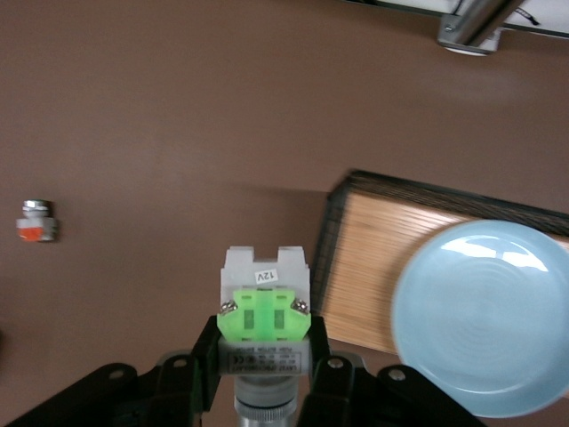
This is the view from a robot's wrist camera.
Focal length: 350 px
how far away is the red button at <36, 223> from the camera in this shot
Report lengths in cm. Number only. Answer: 50.8
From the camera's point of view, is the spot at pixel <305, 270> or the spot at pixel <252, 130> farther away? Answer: spot at pixel <252, 130>
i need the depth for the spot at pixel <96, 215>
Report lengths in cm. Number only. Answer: 52.9
